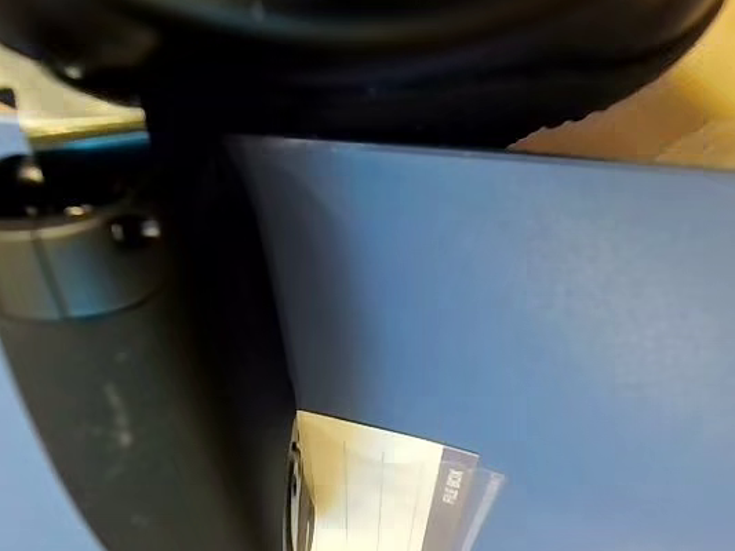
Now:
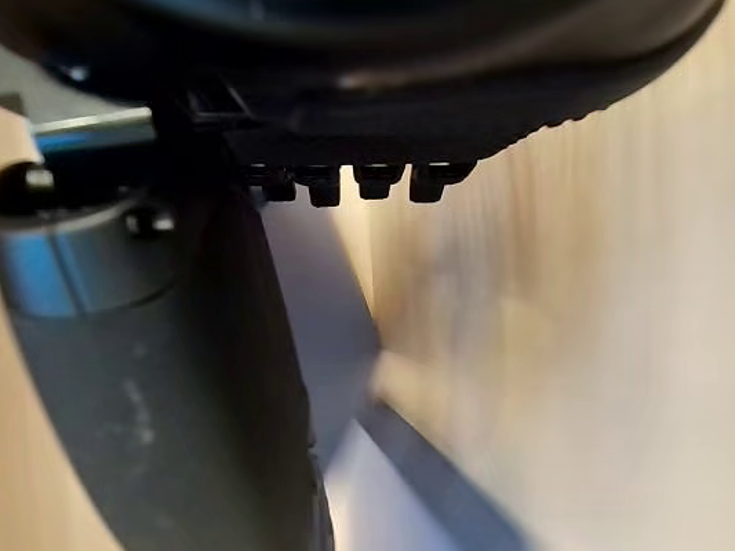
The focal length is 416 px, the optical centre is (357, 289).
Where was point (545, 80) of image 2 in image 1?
on the gripper
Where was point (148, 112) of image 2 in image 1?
on the gripper
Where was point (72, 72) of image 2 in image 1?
on the gripper
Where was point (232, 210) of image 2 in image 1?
on the gripper
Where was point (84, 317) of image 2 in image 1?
on the gripper
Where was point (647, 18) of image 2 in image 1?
on the gripper
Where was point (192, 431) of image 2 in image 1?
on the gripper
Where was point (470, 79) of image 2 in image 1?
on the gripper
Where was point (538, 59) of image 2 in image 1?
on the gripper
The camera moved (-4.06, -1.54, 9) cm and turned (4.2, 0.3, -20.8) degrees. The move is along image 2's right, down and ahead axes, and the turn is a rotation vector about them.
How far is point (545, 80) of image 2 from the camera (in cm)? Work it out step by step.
Same point in image 1: it moves with the camera, so can't triangulate
Depth ≈ 4.9 cm
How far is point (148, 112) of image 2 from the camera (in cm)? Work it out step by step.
Same point in image 1: it moves with the camera, so can't triangulate
Depth ≈ 4.8 cm
